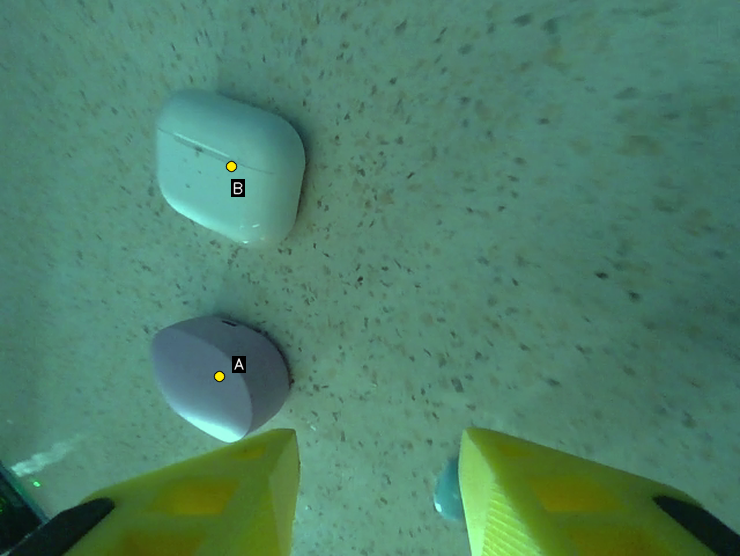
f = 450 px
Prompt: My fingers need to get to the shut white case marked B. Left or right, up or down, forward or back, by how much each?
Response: left 0.044 m, then up 0.043 m, then forward 0.069 m

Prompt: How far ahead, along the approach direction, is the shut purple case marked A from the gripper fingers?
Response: 0.062 m

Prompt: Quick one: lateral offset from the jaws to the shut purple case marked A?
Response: left 0.056 m

